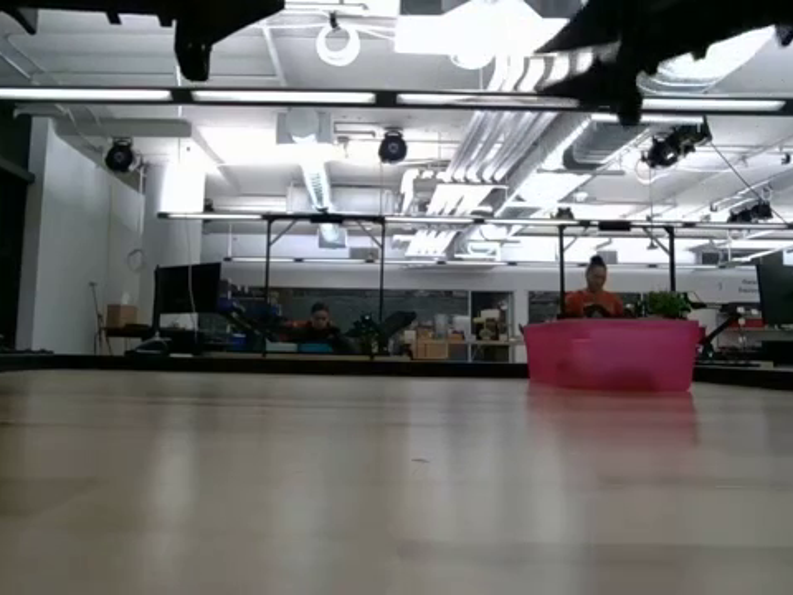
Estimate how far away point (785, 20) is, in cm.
45.9
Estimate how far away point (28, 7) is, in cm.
42.9
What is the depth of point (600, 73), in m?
0.54
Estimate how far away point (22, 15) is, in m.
0.42
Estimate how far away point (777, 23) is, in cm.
47.3
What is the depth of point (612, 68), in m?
0.54
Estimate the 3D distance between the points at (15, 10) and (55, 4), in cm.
3.2
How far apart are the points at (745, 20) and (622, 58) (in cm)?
9.7
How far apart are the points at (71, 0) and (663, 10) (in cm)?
49.9
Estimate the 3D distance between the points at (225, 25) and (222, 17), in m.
0.008
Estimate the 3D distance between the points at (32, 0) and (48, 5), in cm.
1.2
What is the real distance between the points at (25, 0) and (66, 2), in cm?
3.0
